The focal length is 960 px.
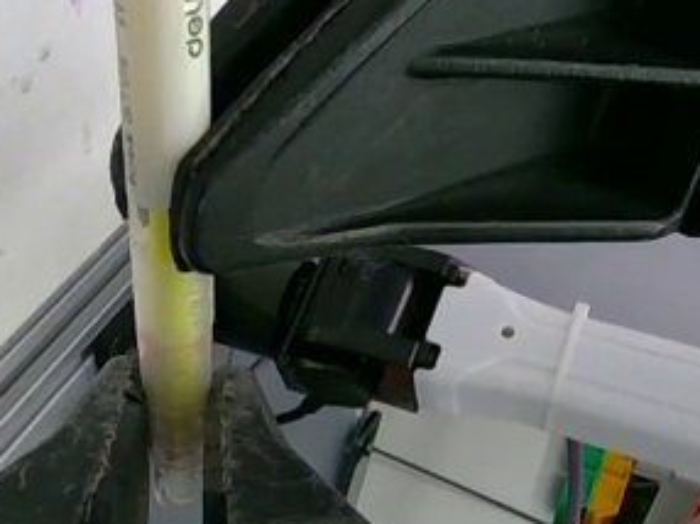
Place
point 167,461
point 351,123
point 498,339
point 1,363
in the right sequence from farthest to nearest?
point 498,339 → point 1,363 → point 167,461 → point 351,123

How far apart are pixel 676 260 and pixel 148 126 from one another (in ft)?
2.40

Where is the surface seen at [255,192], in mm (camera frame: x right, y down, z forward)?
(-11, -8, 108)

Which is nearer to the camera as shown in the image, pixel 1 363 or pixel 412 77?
pixel 412 77

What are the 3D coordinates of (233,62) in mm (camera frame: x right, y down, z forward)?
(-14, -24, 116)

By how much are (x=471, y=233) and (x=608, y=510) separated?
9.440 feet

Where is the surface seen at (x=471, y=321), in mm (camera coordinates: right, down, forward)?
(58, 29, 482)

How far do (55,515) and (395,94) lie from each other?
0.202 ft

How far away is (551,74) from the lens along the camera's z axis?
12.5 centimetres

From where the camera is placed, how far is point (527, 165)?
14.0cm

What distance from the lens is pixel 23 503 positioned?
0.281 feet

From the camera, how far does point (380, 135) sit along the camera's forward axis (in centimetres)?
11.7

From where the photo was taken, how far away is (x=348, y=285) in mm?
500

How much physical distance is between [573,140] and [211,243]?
6.2 centimetres

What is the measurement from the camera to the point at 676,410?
44.8 centimetres

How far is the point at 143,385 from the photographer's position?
0.13m

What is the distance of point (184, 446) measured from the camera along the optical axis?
13.2 centimetres

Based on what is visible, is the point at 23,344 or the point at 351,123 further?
the point at 23,344

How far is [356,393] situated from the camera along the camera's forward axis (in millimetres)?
495

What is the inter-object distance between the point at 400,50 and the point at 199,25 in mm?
25

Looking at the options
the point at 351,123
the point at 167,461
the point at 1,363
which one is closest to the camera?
the point at 351,123

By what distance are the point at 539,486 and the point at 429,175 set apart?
2.93 meters

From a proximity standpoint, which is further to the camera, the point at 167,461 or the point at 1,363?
the point at 1,363
